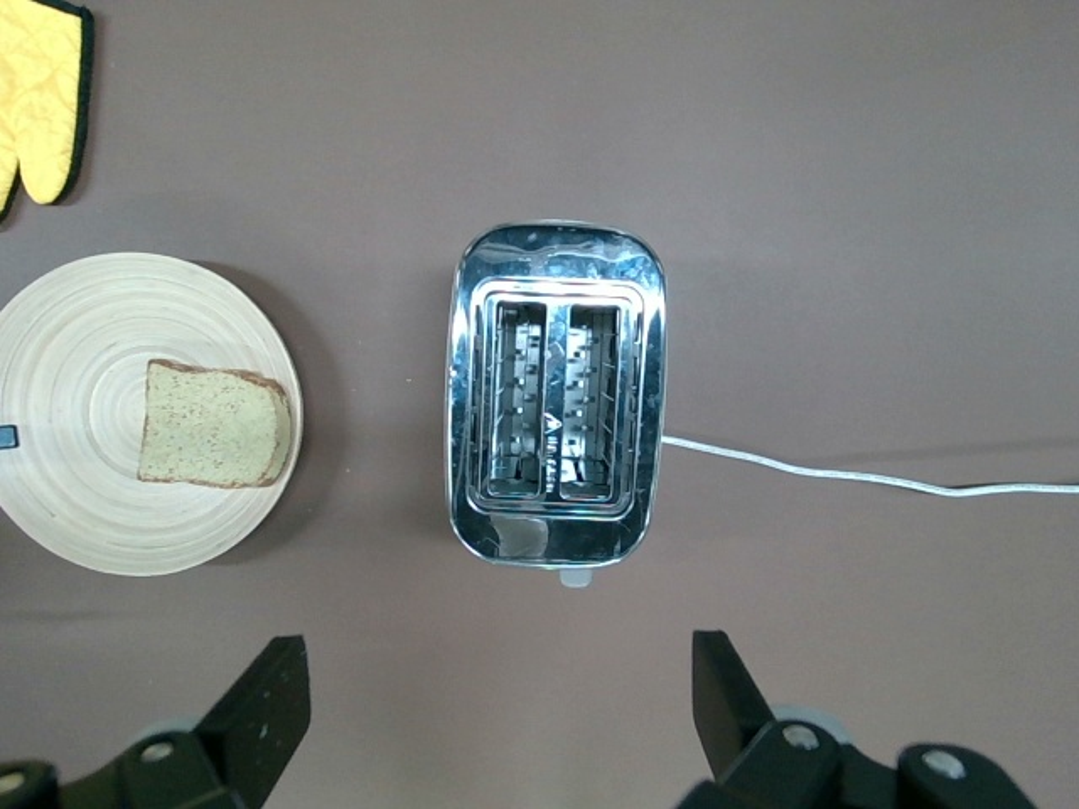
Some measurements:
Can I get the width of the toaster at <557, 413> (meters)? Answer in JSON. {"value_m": 0.155}
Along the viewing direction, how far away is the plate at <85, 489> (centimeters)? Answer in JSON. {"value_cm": 64.7}
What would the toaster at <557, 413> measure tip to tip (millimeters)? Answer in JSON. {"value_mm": 247}
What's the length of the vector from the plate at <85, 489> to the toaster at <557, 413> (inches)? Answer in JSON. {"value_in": 20.0}
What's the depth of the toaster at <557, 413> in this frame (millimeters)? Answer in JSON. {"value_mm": 465}
